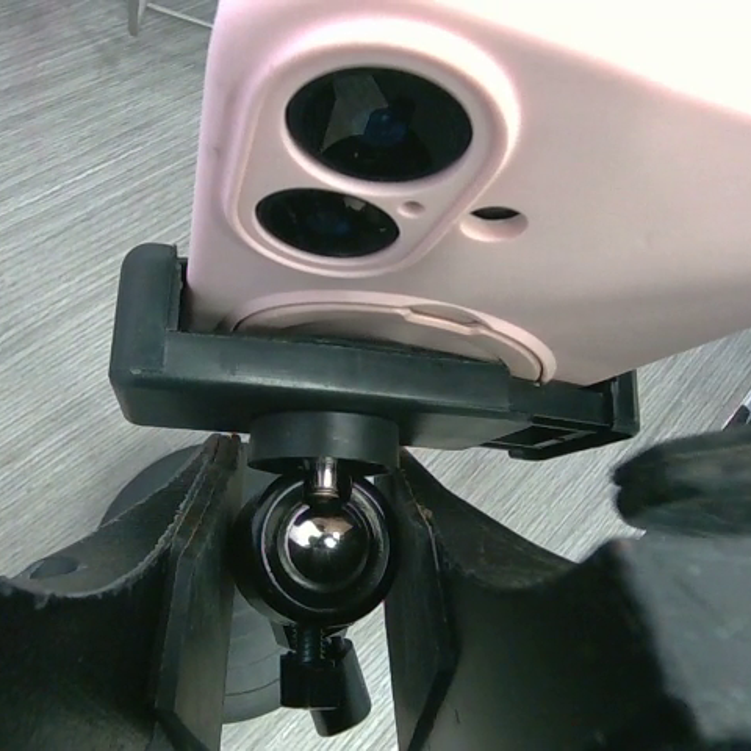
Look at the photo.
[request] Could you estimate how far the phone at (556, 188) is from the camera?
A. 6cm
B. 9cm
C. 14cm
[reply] A. 6cm
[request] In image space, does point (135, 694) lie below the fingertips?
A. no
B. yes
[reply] B. yes
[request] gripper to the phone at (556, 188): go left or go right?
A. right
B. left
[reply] A. right
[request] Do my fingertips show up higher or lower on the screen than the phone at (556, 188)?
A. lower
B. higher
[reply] A. lower
